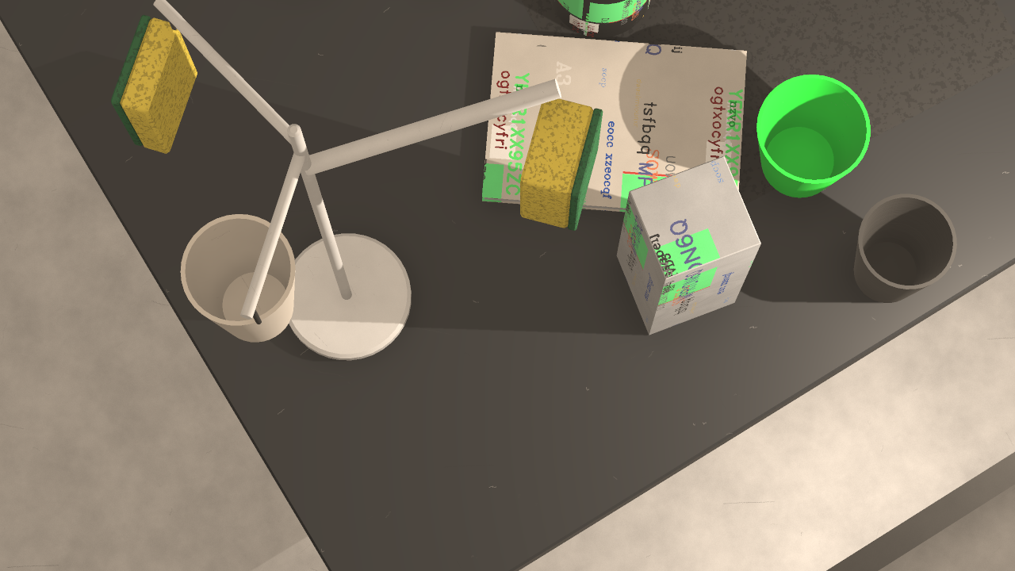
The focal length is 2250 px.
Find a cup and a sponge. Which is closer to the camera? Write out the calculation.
Cup: pixel (810, 134), depth ≈ 187.0 cm
Sponge: pixel (560, 162), depth ≈ 143.9 cm
Compare the depths: 143.9 < 187.0
Closer to the camera: sponge
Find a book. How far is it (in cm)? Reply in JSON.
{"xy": [638, 101], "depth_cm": 186.7}
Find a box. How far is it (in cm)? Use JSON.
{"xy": [686, 244], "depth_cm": 164.6}
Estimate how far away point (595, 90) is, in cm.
187.0
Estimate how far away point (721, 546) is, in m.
2.426
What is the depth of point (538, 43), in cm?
187.9
